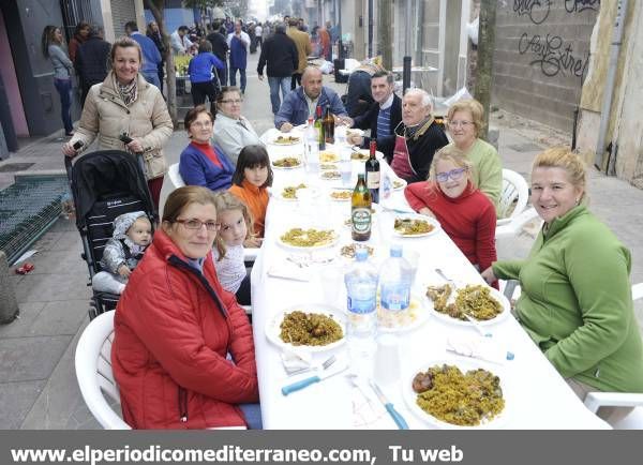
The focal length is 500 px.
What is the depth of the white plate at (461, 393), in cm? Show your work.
Opposite edges: (405, 393), (504, 394)
Actual span: about 35.4 cm
Span in pixels = sqrt((504 - 405)^2 + (394 - 393)^2) = 99 px
Depth = focal length * actual span / span in pixels = 500 * 35.4 / 99 = 178.8 cm
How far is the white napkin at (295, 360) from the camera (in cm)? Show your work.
Opposite edges: (281, 362), (312, 362)
Actual span: about 12.0 cm
Span in pixels = 312 - 281 = 31 px
Depth = focal length * actual span / span in pixels = 500 * 12.0 / 31 = 193.5 cm
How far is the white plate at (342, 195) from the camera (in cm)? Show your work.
Opposite edges: (329, 194), (351, 194)
Actual span: about 17.9 cm
Span in pixels = 351 - 329 = 22 px
Depth = focal length * actual span / span in pixels = 500 * 17.9 / 22 = 406.8 cm
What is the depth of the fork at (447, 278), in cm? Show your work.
Opposite edges: (435, 268), (456, 288)
Actual span: about 15.4 cm
Span in pixels = sqrt((456 - 435)^2 + (288 - 268)^2) = 29 px
Depth = focal length * actual span / span in pixels = 500 * 15.4 / 29 = 265.5 cm
